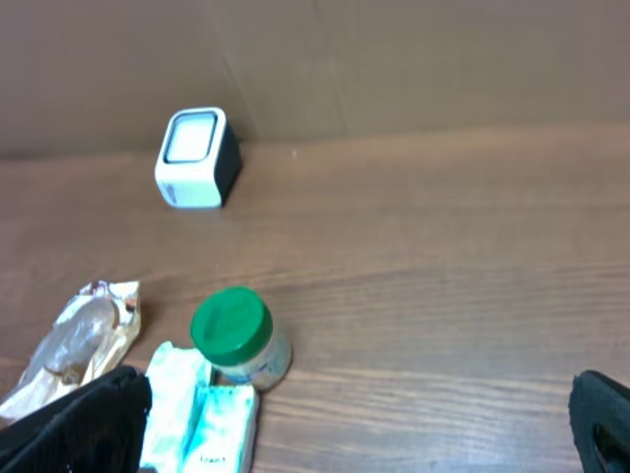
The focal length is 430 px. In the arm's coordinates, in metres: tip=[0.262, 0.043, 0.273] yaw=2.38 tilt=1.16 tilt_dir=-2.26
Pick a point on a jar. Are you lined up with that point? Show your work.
Jar: at (242, 342)
Going straight down, the gripper lands: below the image
Offset right in the image ≈ -0.137 m
Offset up in the image ≈ 0.126 m
Image right, in the arm's axes = (cos(yaw), sin(yaw)) = (cos(2.38), sin(2.38)) = (-0.724, 0.690)
Image up, in the arm's axes = (-sin(yaw), cos(yaw)) = (-0.690, -0.724)
Move = offset right × image right + offset up × image up = -0.137 × (-0.724, 0.690) + 0.126 × (-0.690, -0.724) = (0.012, -0.186) m
Goal = tip + move = (0.262, 0.043) + (0.012, -0.186) = (0.274, -0.143) m
Distance to move = √(0.012² + (-0.186)²) = 0.186 m
Lined up (within 0.02 m)? 0.186 ≥ 0.02, so no
